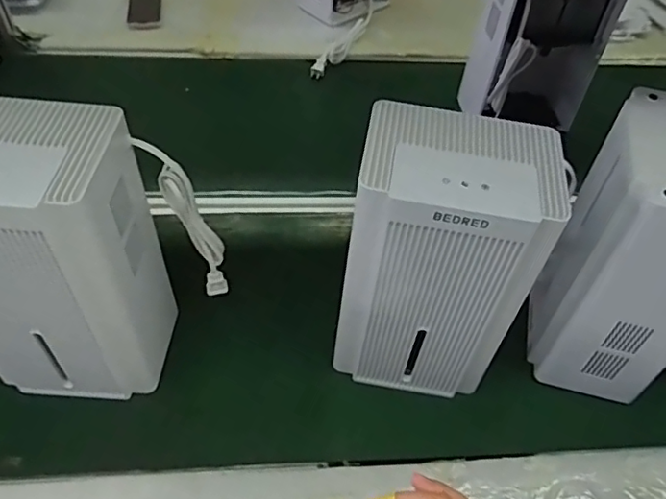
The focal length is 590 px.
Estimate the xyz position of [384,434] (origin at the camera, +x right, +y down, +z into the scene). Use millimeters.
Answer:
(82, 287, 926)

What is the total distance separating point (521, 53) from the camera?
93.9cm

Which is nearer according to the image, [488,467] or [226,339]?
[488,467]

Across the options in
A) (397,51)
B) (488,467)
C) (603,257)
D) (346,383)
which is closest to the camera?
(603,257)

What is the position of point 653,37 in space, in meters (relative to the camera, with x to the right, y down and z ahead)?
(0.727, -0.480, 1.297)

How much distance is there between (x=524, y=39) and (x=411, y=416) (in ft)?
2.04

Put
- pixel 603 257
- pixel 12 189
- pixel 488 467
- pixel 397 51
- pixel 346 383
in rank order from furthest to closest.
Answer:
pixel 397 51 → pixel 346 383 → pixel 488 467 → pixel 603 257 → pixel 12 189

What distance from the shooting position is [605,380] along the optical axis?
746 millimetres

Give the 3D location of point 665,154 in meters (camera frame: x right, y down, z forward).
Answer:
(0.330, -0.094, 0.571)

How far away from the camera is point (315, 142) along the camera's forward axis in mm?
1067

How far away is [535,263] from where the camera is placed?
0.56m

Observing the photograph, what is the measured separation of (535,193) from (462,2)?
139.1 cm

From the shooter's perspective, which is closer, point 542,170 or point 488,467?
point 542,170

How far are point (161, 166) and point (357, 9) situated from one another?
2.740 ft

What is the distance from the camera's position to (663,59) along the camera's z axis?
1.29m

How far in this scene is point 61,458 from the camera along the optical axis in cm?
89.1

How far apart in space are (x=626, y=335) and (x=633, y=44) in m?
0.90

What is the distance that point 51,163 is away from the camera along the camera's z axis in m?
0.52

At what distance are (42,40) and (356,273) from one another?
37.31 inches

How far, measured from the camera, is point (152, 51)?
121.8 cm

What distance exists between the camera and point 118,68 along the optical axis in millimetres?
1191

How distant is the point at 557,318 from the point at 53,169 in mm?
582

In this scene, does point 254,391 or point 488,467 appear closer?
point 488,467
